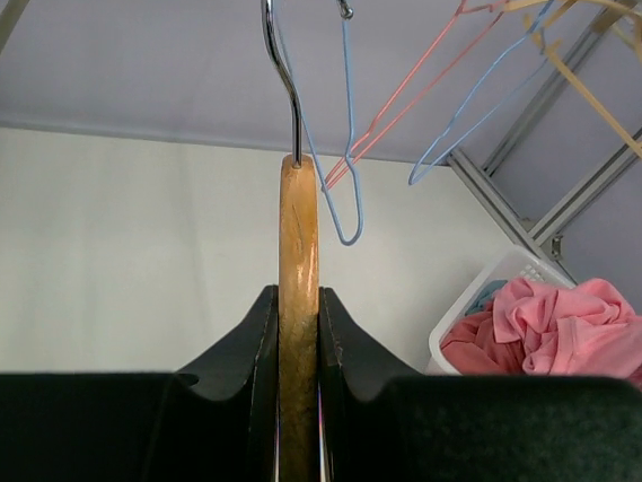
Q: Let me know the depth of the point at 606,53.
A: Roughly 900 mm from the viewpoint.
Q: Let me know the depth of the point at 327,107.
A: Roughly 907 mm from the viewpoint.
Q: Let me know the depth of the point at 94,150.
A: Roughly 743 mm from the viewpoint.
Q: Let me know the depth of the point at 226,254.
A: Roughly 685 mm from the viewpoint.
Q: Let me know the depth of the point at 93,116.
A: Roughly 771 mm from the viewpoint.
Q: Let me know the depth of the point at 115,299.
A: Roughly 571 mm from the viewpoint.
